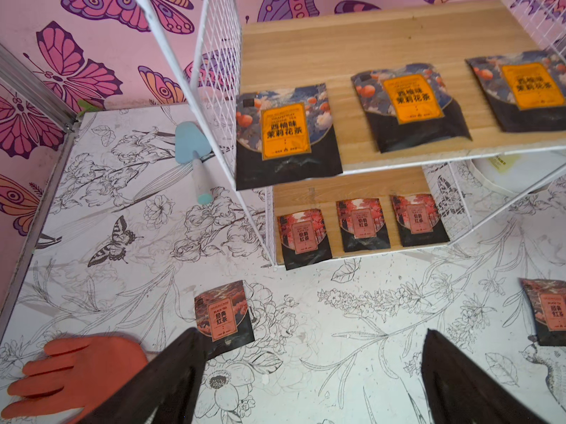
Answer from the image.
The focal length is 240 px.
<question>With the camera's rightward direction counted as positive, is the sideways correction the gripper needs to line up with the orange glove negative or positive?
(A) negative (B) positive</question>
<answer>(A) negative</answer>
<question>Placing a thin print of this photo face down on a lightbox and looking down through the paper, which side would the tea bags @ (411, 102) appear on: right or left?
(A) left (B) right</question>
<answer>(A) left</answer>
